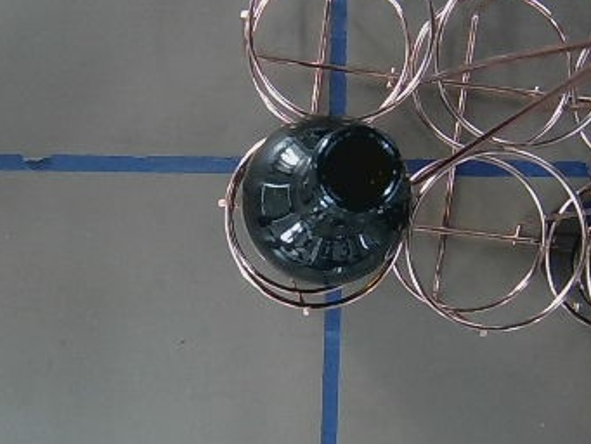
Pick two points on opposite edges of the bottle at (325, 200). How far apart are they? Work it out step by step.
Real size ≈ 6.9 cm
Opposite edges: (242, 185), (407, 216)
Size in pixels = sqrt((407 - 242)^2 + (216 - 185)^2) = 168 px
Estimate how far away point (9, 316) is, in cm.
49.5
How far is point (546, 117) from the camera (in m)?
0.486
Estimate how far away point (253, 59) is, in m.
0.448
